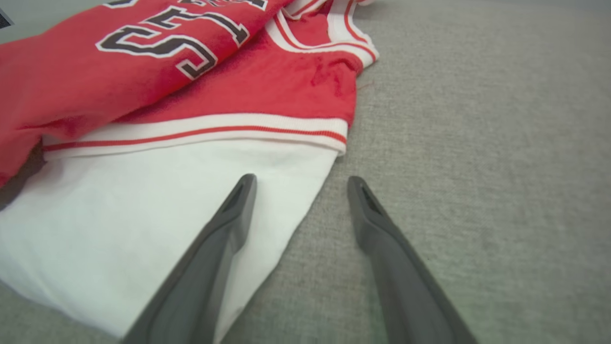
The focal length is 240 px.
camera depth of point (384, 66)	15.0 cm
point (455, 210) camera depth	9.2 cm
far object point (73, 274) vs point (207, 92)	point (207, 92)
